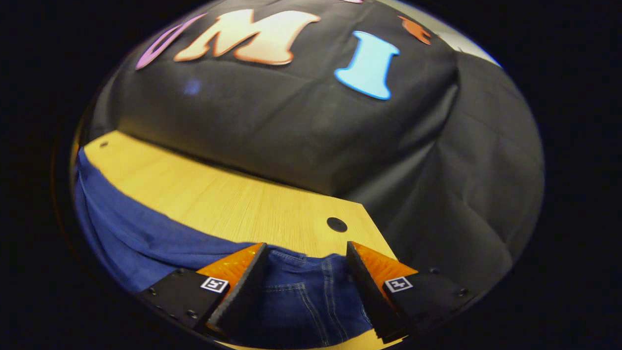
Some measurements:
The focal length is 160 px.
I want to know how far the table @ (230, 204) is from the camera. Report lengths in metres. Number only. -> 0.256
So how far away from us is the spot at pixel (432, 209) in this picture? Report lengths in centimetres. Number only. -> 49.2
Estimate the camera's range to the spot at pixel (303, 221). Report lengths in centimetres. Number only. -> 29.6
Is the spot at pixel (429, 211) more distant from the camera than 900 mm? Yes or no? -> no
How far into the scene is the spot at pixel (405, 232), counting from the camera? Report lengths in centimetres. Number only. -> 56.6
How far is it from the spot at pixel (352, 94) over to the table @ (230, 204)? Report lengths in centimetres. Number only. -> 36.5
